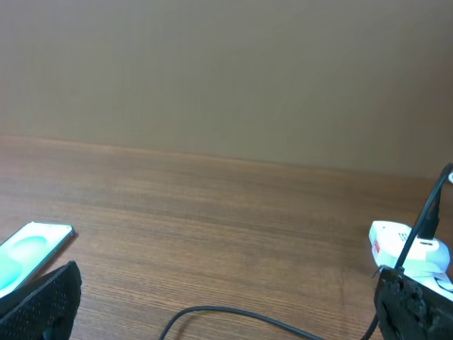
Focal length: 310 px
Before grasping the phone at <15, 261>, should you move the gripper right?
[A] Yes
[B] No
B
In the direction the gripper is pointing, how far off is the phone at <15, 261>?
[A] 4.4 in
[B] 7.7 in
B
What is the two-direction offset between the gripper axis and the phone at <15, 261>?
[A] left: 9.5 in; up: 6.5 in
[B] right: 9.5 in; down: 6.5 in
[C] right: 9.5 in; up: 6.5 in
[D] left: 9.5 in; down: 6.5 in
D
